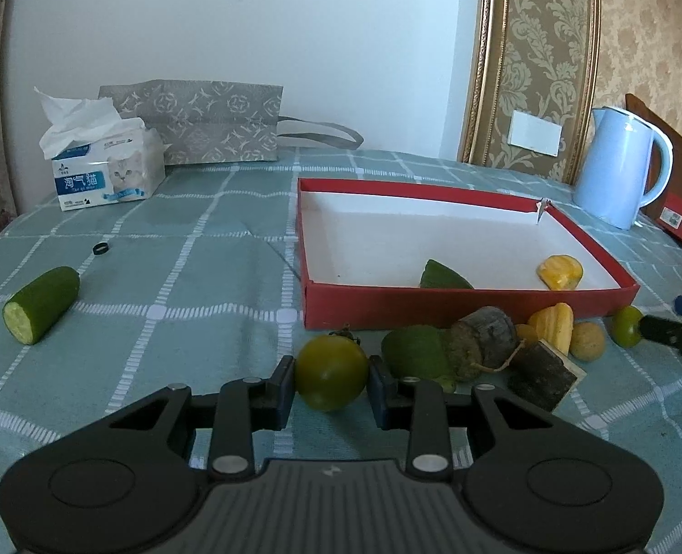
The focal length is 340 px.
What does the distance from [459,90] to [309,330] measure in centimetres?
74.5

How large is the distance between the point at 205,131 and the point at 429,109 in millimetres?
568

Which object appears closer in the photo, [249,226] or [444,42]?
[249,226]

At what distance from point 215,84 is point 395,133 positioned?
497 mm

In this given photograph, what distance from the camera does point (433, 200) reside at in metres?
0.37

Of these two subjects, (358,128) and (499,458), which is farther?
(358,128)

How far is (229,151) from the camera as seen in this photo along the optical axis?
1.502 ft

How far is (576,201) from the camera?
58.2 centimetres

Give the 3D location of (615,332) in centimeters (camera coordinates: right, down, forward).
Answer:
(23.3, 4.5, 21.7)

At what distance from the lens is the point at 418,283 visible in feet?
0.85

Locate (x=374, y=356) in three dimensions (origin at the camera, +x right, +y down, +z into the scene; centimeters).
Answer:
(1.4, 3.4, 14.1)

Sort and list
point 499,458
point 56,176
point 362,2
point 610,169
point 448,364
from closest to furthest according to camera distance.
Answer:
point 499,458 < point 448,364 < point 56,176 < point 610,169 < point 362,2

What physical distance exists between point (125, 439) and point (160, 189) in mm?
404

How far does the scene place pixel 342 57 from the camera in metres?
0.67

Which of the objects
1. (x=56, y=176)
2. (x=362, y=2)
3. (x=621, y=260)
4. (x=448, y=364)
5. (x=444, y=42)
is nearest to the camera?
(x=448, y=364)

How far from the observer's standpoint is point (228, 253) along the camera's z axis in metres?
0.27

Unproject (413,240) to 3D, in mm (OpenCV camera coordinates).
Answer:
(69, -34, 317)

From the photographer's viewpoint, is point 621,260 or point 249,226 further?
point 621,260

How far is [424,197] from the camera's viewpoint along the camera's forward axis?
1.209 ft

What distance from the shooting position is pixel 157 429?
0.07 meters

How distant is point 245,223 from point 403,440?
0.808 ft

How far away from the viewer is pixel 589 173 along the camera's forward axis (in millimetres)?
535

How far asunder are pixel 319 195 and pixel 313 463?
0.31 metres
